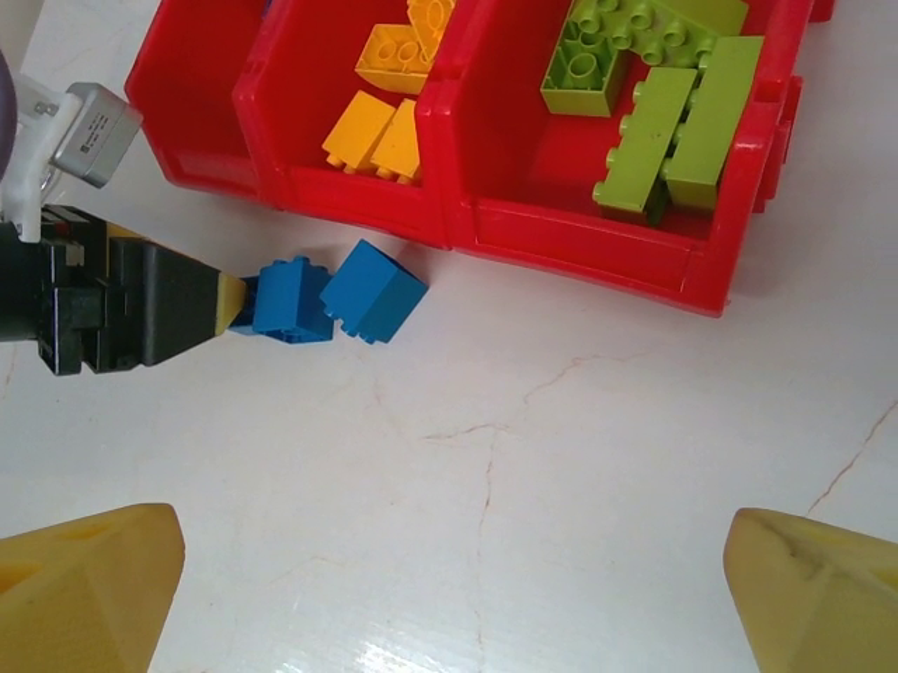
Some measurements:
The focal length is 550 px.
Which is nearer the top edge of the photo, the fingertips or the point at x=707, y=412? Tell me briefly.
The point at x=707, y=412 is closer to the top edge than the fingertips.
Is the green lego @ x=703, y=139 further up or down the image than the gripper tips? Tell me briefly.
In the image, the green lego @ x=703, y=139 appears further up.
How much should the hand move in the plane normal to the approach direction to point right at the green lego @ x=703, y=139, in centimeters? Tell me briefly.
It's 9.5 cm right and 4.6 cm up.
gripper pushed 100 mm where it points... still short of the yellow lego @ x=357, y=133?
yes
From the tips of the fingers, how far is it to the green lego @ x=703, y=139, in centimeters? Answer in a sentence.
The gap from the gripper tips to the green lego @ x=703, y=139 is around 18.6 cm.
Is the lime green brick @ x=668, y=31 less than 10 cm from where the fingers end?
no
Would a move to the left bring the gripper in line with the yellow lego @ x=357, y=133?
yes
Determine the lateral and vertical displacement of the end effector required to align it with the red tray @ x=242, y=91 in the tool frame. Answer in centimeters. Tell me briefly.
It's 10.8 cm left and 5.8 cm up.
